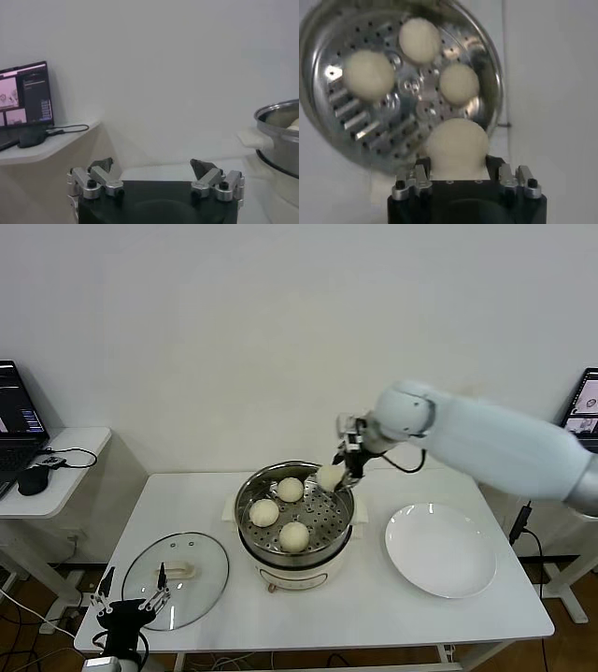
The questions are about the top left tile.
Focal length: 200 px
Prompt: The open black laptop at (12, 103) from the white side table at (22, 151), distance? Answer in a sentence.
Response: I'd say 386 millimetres.

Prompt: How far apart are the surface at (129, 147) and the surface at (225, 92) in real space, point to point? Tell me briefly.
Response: Somewhere around 400 millimetres.

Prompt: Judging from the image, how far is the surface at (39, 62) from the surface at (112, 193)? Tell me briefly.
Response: Just about 761 millimetres.

